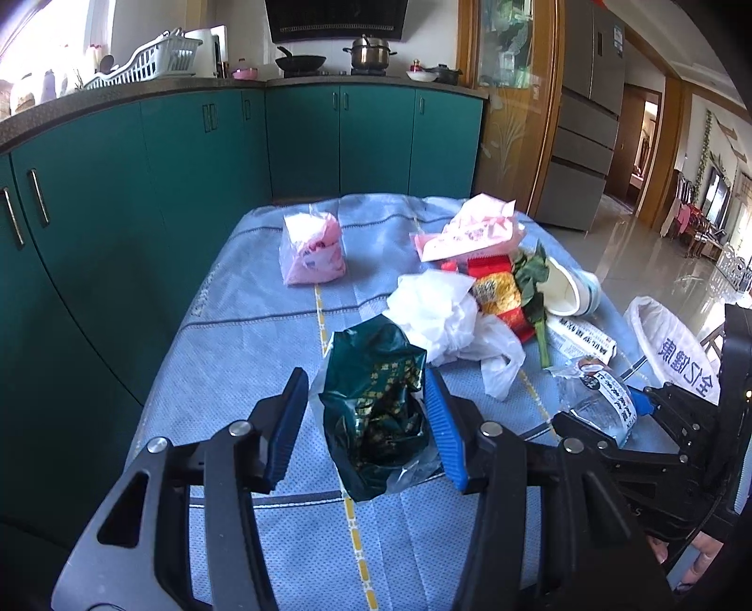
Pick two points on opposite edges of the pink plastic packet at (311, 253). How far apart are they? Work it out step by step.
Physical size ~ 7.2 cm
Opposite edges: (307, 213), (315, 284)
Size in pixels = sqrt((315 - 307)**2 + (284 - 213)**2) = 71 px
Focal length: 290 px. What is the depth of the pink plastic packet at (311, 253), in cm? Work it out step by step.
Distance = focal length * physical size / size in pixels = 290 * 7.2 / 71 = 29.4 cm
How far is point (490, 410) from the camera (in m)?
0.189
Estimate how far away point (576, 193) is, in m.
1.497
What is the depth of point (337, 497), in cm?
14.3
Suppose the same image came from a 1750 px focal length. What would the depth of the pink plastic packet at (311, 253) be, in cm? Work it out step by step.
Distance = focal length * physical size / size in pixels = 1750 * 7.2 / 71 = 177.5 cm
